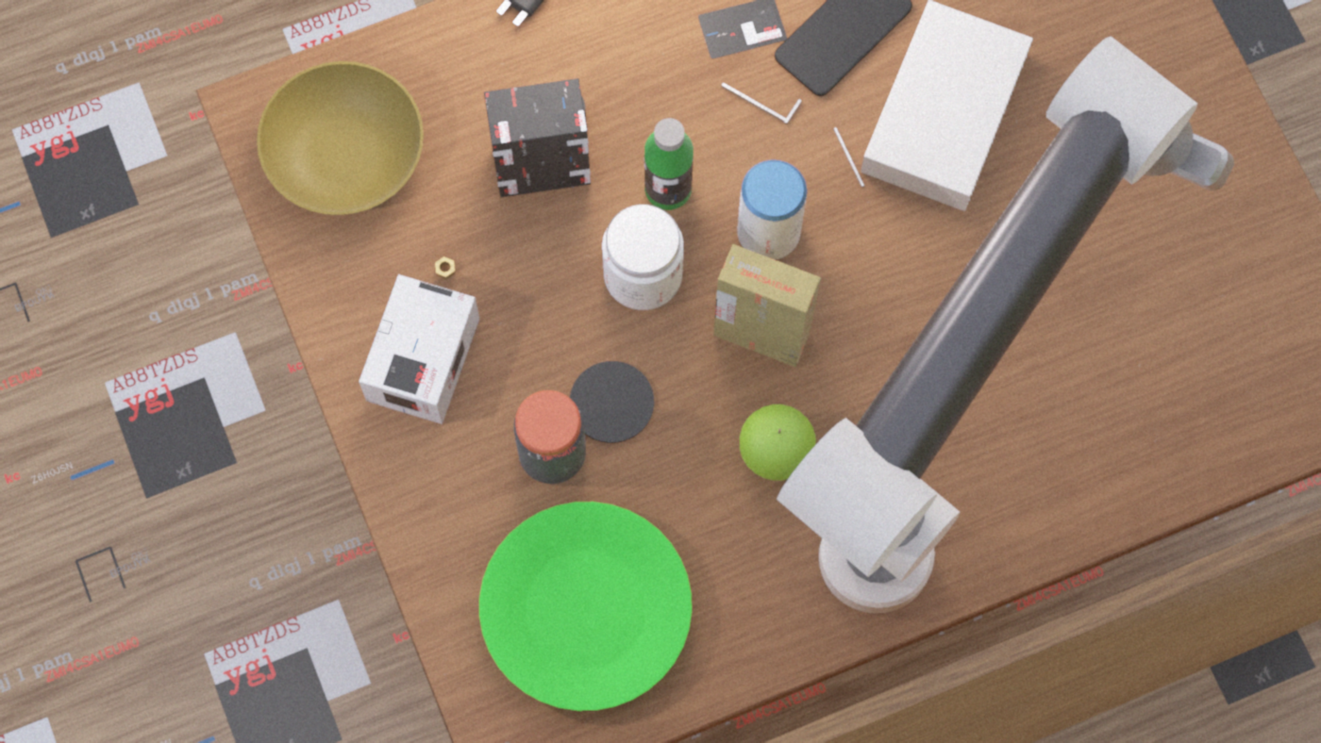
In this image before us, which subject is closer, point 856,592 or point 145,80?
point 856,592

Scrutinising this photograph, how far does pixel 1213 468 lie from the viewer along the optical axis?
2.437 metres

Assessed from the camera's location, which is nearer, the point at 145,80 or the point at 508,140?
the point at 508,140

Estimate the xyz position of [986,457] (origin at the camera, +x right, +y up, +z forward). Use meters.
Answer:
(0.332, -0.088, 2.439)

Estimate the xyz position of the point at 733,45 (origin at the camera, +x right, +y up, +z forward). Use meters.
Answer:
(0.079, 0.351, 2.576)

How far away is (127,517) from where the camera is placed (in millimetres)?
3050

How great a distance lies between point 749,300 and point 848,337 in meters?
0.184

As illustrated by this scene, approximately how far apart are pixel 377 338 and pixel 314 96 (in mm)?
303

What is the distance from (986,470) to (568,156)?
0.533 metres

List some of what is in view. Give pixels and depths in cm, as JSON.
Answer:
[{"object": "phone", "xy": [838, 40], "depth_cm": 257.0}, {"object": "bottle", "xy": [668, 165], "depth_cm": 241.2}]

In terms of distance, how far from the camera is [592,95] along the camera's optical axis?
2.559m

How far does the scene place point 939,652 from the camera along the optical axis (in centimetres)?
300.2

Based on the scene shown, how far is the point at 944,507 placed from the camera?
7.231ft

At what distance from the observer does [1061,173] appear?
197.4 cm

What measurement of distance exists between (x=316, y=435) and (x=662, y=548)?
832 mm

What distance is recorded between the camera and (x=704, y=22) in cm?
258.4

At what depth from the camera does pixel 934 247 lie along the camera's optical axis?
250.8cm

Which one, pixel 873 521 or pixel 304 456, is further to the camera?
pixel 304 456
